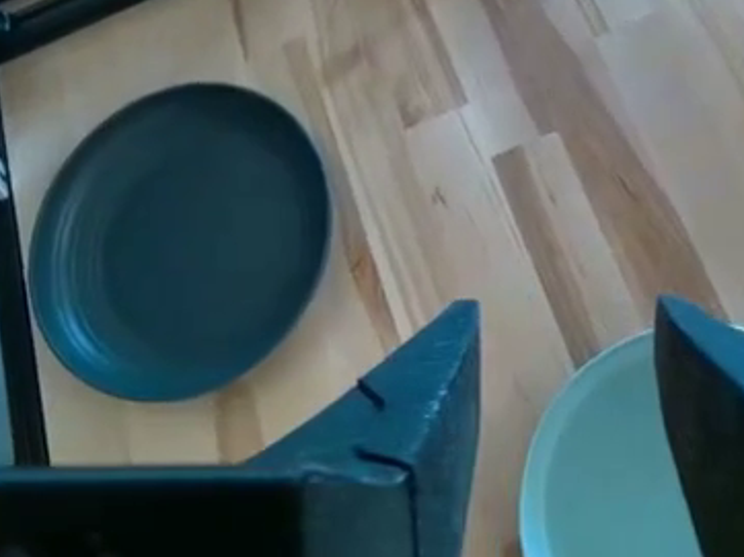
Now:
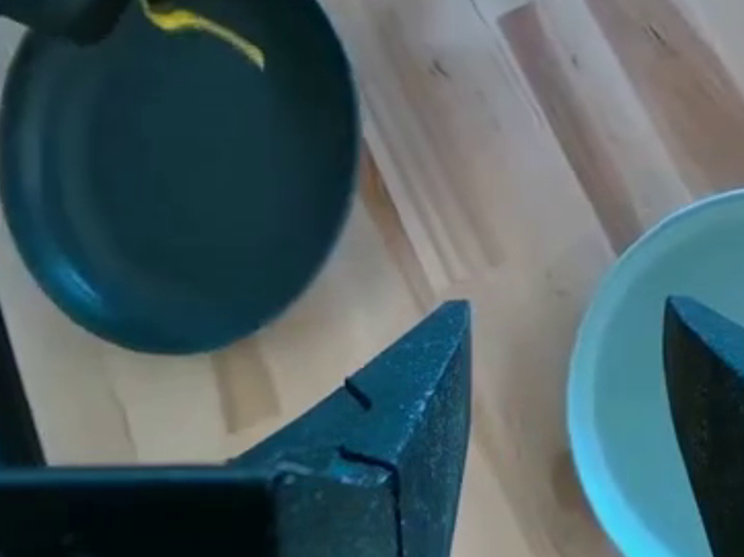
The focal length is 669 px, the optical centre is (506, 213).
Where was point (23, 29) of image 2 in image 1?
[90, 127]
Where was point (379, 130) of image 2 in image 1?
[383, 242]
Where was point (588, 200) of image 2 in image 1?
[555, 319]
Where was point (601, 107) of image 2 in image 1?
[572, 241]
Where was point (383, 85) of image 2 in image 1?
[390, 204]
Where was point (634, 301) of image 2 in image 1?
[586, 411]
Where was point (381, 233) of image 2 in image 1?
[376, 332]
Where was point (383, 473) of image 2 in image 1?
on the gripper
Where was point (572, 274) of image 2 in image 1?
[536, 383]
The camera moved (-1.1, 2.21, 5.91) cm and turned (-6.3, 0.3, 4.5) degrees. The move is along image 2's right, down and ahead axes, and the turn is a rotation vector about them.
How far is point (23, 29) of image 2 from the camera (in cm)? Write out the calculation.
Match in image 1: (90, 127)
Lens distortion: too large to triangulate
Depth by eye ≈ 39.5 cm
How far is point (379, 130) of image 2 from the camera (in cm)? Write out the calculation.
Match in image 1: (383, 242)
Lens distortion: small
Corrected for the turn = (383, 242) rotated by (6.3, -0.3, -4.5) degrees = (379, 178)
Shift in y = 178 - 130 = 48 px
Pixels from centre = 178 - 213 = -35 px
Depth = (focal length · move down - pixels from centre · move ahead) / shift = (669 · 2.21 - (-35) · 5.91) / 48 = (1478.49 - (-206.85)) / 48 = 1685.34 / 48 = 35.1 cm
